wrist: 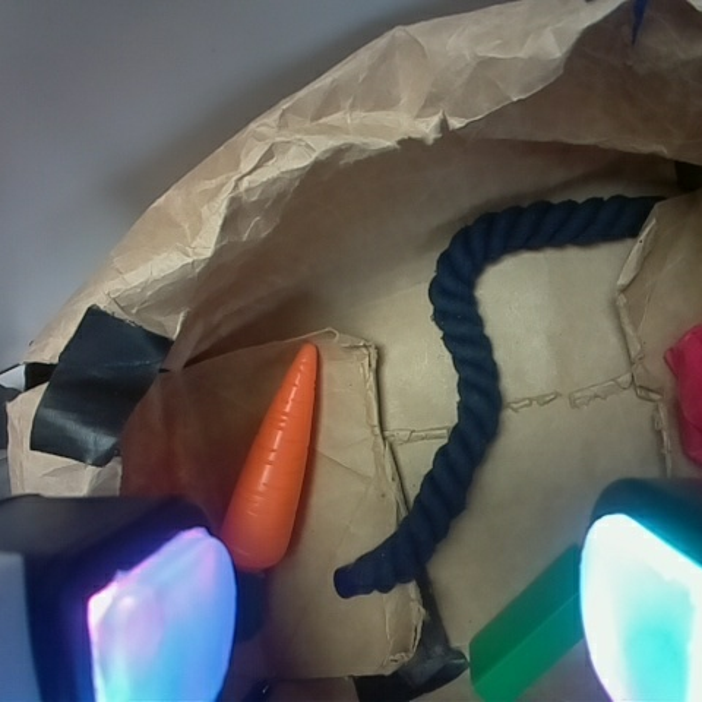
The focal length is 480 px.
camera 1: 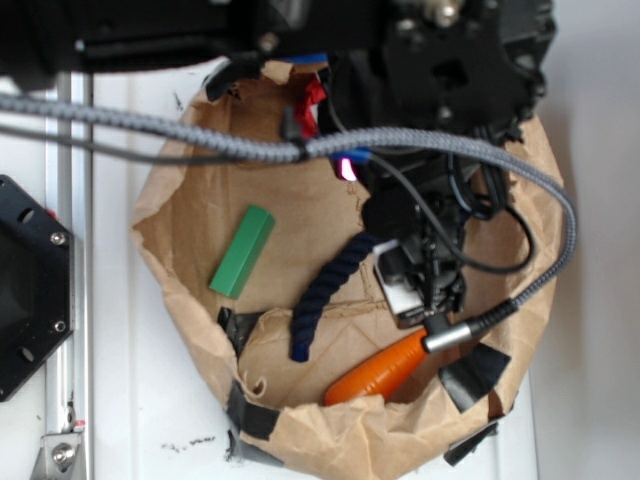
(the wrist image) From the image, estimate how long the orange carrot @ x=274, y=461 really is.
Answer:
~99 mm
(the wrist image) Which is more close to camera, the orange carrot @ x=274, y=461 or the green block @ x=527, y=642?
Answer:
the green block
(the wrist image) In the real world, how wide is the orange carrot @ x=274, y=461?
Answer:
~26 mm
